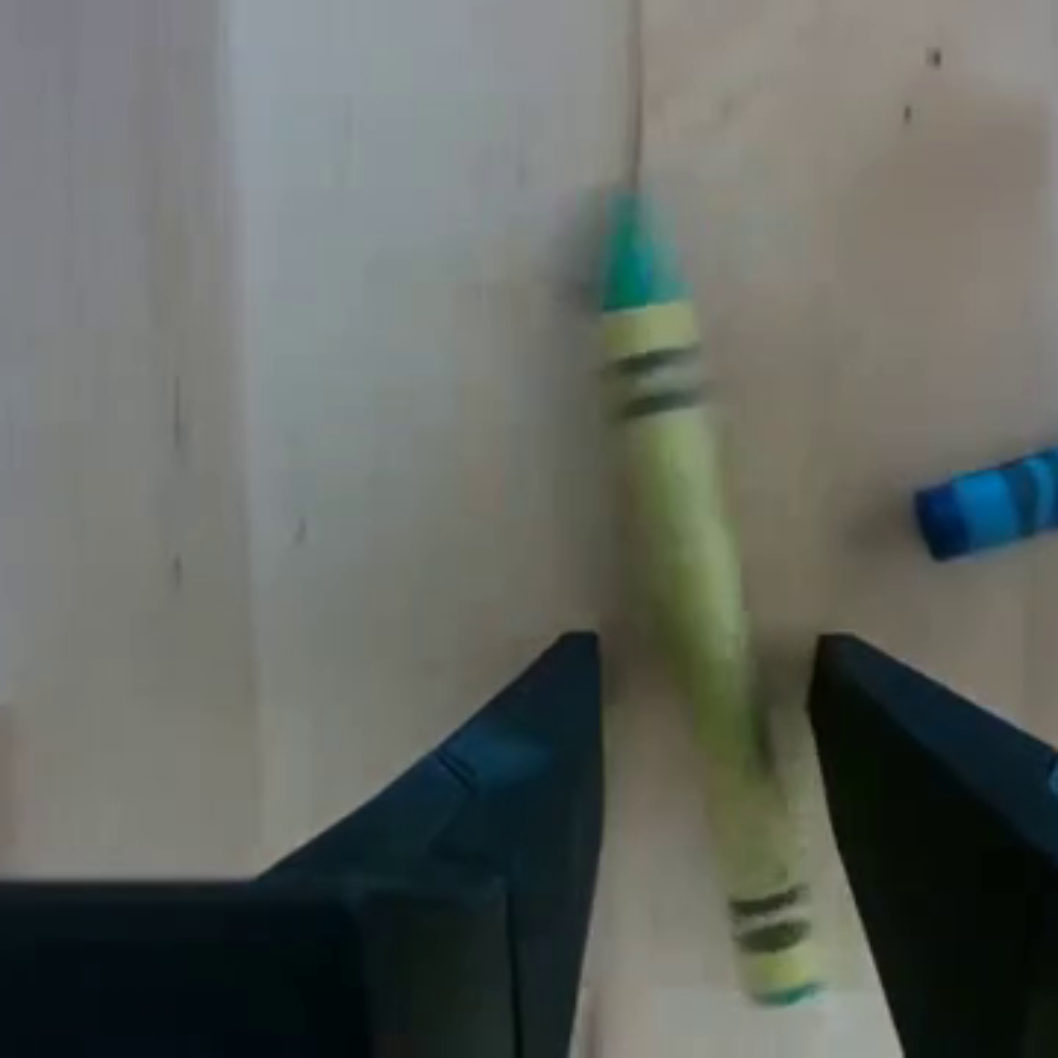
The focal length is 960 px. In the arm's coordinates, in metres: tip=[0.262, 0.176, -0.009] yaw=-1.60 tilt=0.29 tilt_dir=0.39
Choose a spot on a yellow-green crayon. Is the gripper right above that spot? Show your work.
Yellow-green crayon: at (692, 615)
Spot straight below the gripper: (733, 690)
Offset right in the picture ≈ -0.004 m
Offset up in the picture ≈ 0.010 m
Picture right, in the arm's axes = (cos(yaw), sin(yaw)) = (cos(-1.60), sin(-1.60)) = (-0.029, -1.000)
Picture up, in the arm's axes = (-sin(yaw), cos(yaw)) = (1.000, -0.029)
Move = offset right · picture right + offset up · picture up = -0.004 · (-0.029, -1.000) + 0.010 · (1.000, -0.029) = (0.010, 0.004) m
New position = tip + move = (0.262, 0.176) + (0.010, 0.004) = (0.272, 0.180) m
Length of the move = √(0.010² + 0.004²) = 0.011 m
Lined up (within 0.02 m)? 0.011 < 0.02, so yes
